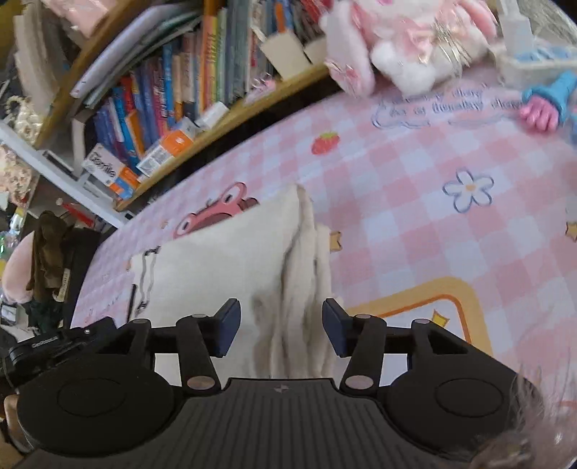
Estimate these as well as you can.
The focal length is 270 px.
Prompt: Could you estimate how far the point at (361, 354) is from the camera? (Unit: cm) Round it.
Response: It's roughly 7 centimetres from the lens.

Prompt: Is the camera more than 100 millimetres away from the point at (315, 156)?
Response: Yes

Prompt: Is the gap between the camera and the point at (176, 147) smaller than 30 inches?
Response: Yes

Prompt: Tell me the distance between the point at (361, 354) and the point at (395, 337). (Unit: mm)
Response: Best guess: 21 millimetres.

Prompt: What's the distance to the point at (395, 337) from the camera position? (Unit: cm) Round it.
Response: Roughly 8 centimetres.

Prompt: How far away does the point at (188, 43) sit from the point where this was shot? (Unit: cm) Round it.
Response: That's 36 centimetres.

